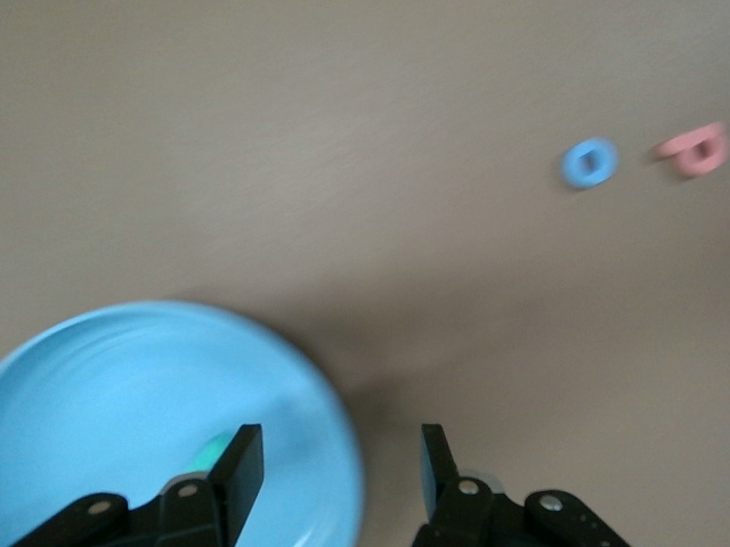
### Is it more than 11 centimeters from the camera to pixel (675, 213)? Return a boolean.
True

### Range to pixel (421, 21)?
23.2 centimeters.

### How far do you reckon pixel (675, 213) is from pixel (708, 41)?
9.6 centimeters.

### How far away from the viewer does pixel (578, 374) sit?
25.4 centimeters.

